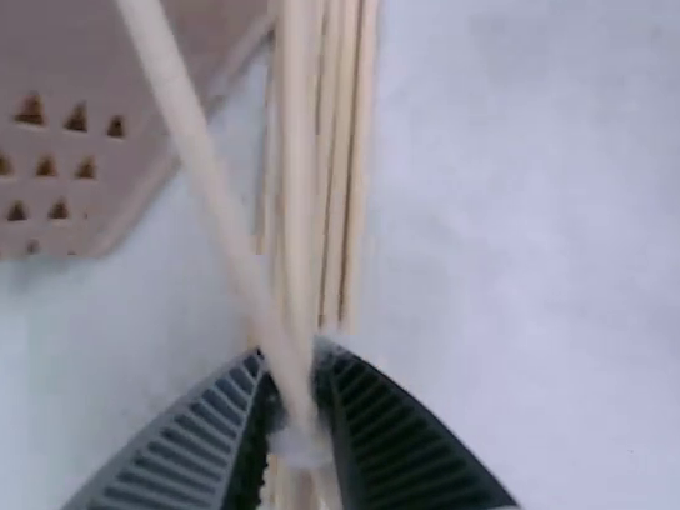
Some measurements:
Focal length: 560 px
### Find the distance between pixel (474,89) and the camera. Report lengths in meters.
Maybe 0.18 meters.

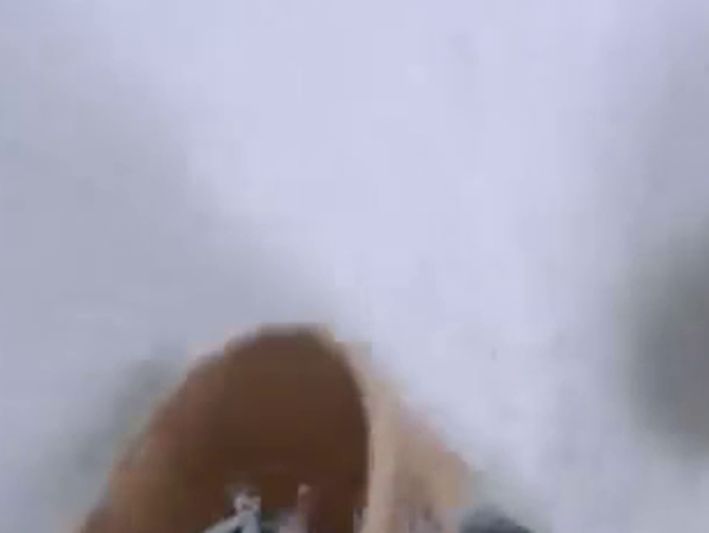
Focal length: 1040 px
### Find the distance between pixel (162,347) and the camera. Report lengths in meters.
Maybe 0.19 meters.

